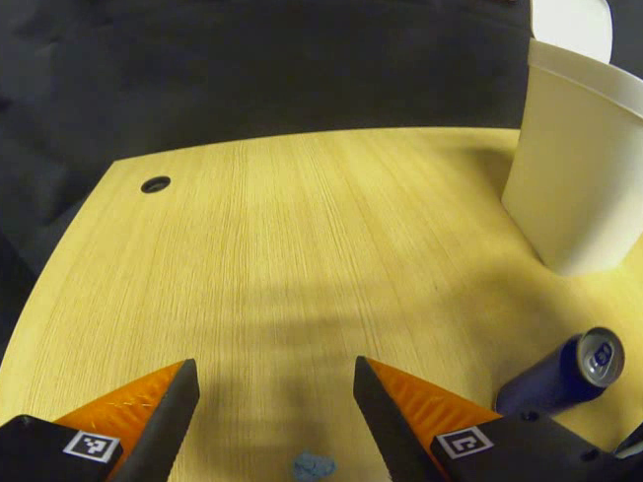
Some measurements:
1. Tell me how far into the scene the spot at (409, 437) sits, measured from the camera.
8.0 cm.
2. Based on this photo, what's the distance between the spot at (30, 226) and the spot at (171, 143)?
35.7 cm.
3. Is the spot at (171, 143) less than 70 cm from the camera? True or false?
True.
4. From the camera's viewpoint, is the spot at (30, 226) closer in than the spot at (268, 73)? True or false?
False.
5. Checking: how far is the spot at (242, 71) from my camera right now?
31.9 cm.
